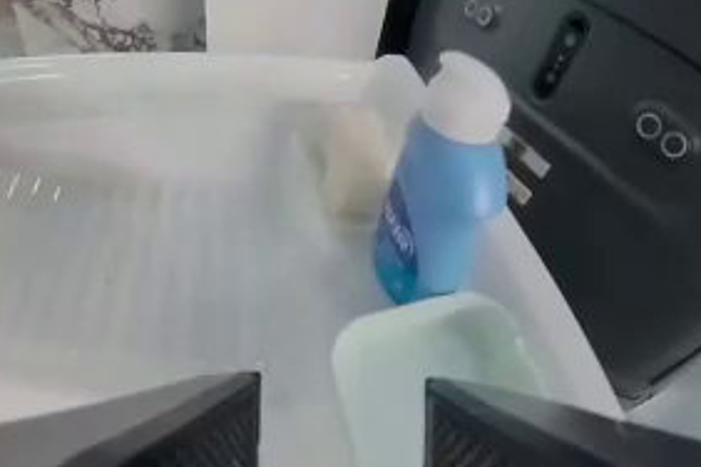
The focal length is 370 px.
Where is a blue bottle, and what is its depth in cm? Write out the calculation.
Pixel: (438, 192)
Edges: (396, 168), (505, 201)
Span in pixels = sqrt((505 - 396)^2 + (201 - 168)^2) = 114 px
Physical span ≈ 4.2 cm
Depth = focal length * physical span / span in pixels = 370 * 4.2 / 114 = 13.6 cm
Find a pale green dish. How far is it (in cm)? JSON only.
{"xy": [406, 440], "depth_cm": 13.8}
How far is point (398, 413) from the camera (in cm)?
14.2
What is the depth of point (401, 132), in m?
0.26
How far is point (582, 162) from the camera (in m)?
0.32
